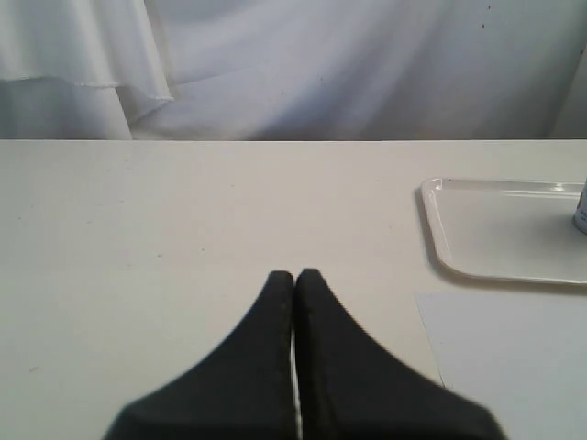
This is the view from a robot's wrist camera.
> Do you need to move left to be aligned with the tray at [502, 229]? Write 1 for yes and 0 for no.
0
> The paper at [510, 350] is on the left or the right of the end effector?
right
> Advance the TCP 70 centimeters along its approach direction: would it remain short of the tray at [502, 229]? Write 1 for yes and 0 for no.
0
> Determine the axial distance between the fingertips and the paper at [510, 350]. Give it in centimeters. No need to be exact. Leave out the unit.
18
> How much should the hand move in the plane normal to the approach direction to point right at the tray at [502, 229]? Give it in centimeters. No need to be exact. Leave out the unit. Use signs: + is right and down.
22, 13
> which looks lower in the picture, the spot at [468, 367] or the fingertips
the spot at [468, 367]
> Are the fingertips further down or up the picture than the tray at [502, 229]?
down
